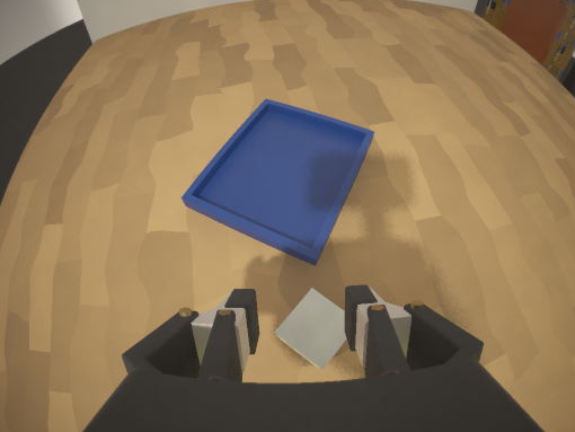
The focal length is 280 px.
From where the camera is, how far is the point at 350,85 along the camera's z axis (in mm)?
299

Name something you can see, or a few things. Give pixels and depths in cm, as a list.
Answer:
- cube [313, 328]: 14.1 cm
- tray [283, 177]: 22.8 cm

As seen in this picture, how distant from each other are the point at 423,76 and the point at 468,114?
8.4 centimetres

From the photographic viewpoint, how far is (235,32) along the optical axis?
15.49 inches

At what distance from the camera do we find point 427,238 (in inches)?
7.79

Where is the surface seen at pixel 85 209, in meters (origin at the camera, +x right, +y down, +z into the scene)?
(-0.193, -0.004, 0.224)

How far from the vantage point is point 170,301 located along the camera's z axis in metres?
0.182

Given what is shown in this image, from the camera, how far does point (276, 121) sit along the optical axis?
26.4 centimetres

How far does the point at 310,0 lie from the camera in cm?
47.9

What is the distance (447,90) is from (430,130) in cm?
9.8

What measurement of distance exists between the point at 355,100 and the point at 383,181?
11.1cm

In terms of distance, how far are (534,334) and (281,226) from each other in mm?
221

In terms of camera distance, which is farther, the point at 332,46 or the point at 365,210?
the point at 332,46

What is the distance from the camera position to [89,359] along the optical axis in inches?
6.19

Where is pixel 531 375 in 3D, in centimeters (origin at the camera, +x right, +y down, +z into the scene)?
(17.8, 12.3, 13.3)

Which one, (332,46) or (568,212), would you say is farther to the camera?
(332,46)

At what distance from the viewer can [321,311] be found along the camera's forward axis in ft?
0.476
